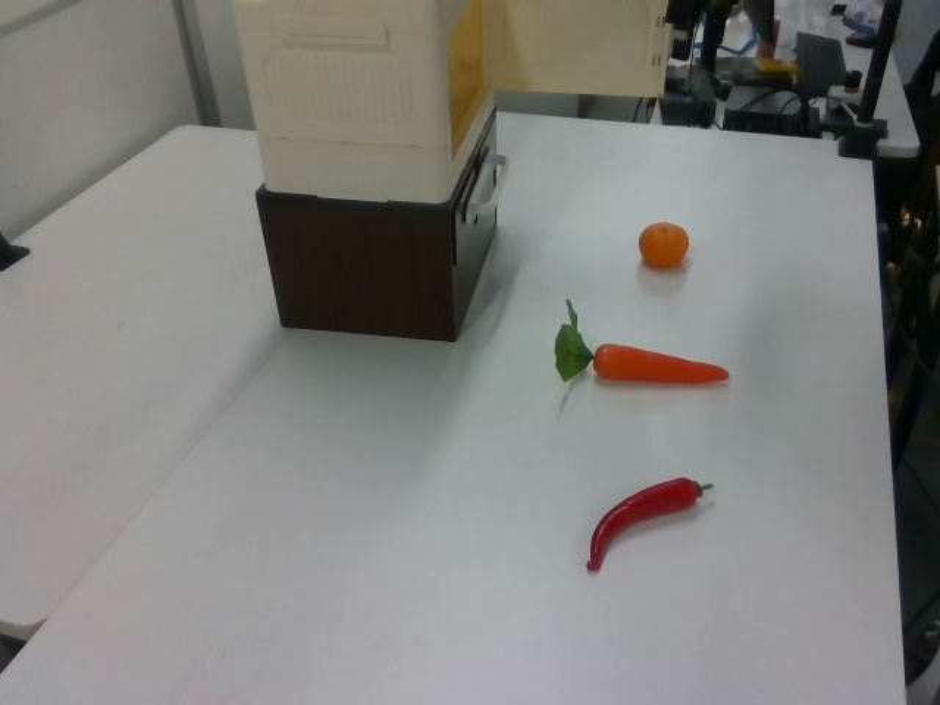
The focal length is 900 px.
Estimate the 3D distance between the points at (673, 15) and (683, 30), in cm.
2.2
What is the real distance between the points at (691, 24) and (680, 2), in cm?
3.2
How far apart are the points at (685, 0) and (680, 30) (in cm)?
4.0
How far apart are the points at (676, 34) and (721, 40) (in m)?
0.104
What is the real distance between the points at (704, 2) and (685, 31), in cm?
3.8
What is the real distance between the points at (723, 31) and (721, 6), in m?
0.030
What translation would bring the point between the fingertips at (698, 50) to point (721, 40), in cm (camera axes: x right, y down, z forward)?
3.5, -2.0, 2.0
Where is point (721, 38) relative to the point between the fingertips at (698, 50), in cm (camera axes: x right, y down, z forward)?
3.5, -2.1, 1.9
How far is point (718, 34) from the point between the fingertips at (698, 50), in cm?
4.5
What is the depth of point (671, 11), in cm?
104.5
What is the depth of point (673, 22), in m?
1.050
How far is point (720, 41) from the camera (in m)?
1.146
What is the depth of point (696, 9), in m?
1.056
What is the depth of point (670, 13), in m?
1.048
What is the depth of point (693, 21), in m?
1.057
